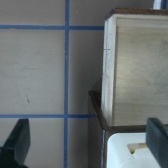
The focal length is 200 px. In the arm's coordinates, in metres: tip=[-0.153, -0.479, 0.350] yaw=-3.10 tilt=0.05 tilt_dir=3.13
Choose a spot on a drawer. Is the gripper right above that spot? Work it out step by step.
Drawer: pixel (158, 69)
Where the gripper would land: (75, 59)
Gap right in the image ≈ 0.163 m
Gap up in the image ≈ -0.007 m
Image right, in the arm's axes = (cos(yaw), sin(yaw)) = (cos(-3.10), sin(-3.10)) = (-0.999, -0.042)
Image up, in the arm's axes = (-sin(yaw), cos(yaw)) = (0.042, -0.999)
Move = gap right × image right + gap up × image up = 0.163 × (-0.999, -0.042) + (-0.007) × (0.042, -0.999) = (-0.163, 0.000) m
Goal = tip + move = (-0.153, -0.479) + (-0.163, 0.000) = (-0.316, -0.479) m
Distance to move = √((-0.163)² + 0.000²) = 0.163 m
Lined up (within 0.02 m)? 0.163 ≥ 0.02, so no
